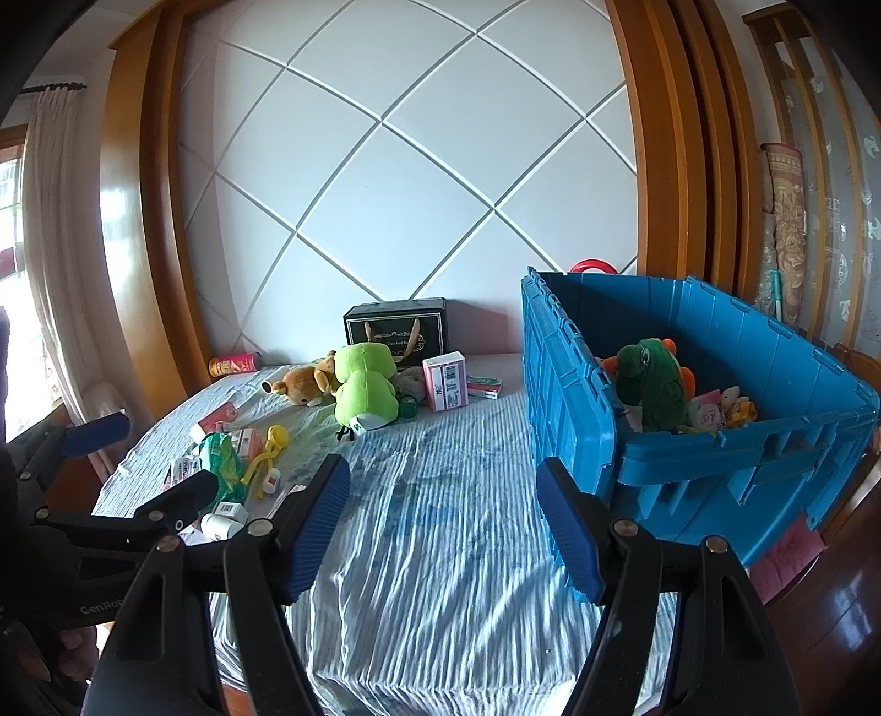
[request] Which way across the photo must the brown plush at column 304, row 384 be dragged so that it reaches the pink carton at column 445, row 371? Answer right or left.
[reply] Right.
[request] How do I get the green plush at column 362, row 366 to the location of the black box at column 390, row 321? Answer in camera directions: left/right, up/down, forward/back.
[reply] Right 1 in, up 5 in and forward 7 in.
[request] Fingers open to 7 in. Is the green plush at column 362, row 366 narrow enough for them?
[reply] Yes.
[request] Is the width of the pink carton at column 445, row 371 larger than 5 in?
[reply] No.
